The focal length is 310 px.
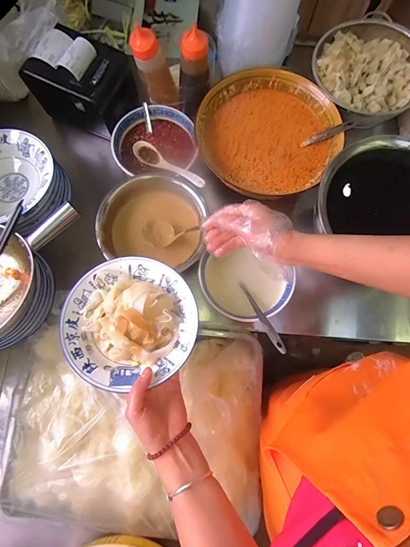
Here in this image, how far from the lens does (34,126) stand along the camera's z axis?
0.787 m

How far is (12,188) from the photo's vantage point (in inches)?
23.53

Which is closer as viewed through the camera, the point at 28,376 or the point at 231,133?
the point at 28,376

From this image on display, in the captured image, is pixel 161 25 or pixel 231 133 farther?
pixel 161 25

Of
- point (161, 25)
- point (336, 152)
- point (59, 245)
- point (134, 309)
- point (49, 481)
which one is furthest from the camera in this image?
point (161, 25)

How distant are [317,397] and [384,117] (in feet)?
2.021

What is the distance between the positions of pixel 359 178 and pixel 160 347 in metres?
0.549

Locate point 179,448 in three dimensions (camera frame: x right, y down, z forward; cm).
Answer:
(-3.5, 23.6, 41.8)

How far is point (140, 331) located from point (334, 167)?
43.6cm

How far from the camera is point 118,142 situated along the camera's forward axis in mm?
660

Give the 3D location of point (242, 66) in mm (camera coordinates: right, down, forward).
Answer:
(80, -439, 657)

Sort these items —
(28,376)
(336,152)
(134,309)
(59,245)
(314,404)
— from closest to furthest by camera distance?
(314,404) → (134,309) → (28,376) → (336,152) → (59,245)

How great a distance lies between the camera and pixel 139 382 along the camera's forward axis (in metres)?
0.425

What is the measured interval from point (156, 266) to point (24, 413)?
13.49 inches

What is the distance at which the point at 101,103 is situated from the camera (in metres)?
0.638

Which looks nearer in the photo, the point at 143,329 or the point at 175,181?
the point at 143,329

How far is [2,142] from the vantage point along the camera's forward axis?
589 mm

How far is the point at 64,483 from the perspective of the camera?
0.493 metres

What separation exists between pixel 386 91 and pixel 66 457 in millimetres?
928

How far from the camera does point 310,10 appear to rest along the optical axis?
1722mm

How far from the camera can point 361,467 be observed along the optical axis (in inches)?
8.35

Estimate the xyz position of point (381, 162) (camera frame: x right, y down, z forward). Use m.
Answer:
(0.364, -0.230, 0.640)

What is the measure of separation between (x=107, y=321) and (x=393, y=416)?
1.200 ft
